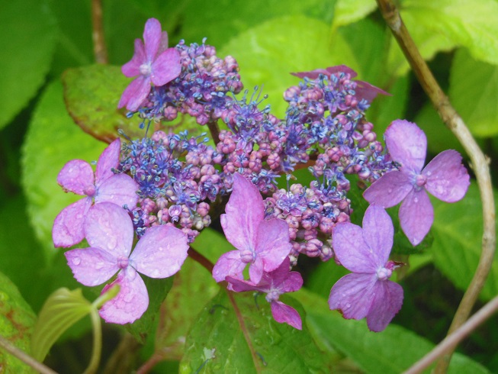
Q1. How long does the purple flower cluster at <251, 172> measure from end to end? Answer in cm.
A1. 10.4 centimeters

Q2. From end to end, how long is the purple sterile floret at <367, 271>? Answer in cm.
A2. 3.0 centimeters

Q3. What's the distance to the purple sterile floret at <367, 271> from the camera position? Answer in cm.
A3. 22.8 centimeters

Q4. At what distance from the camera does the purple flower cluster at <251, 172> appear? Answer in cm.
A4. 23.6 centimeters

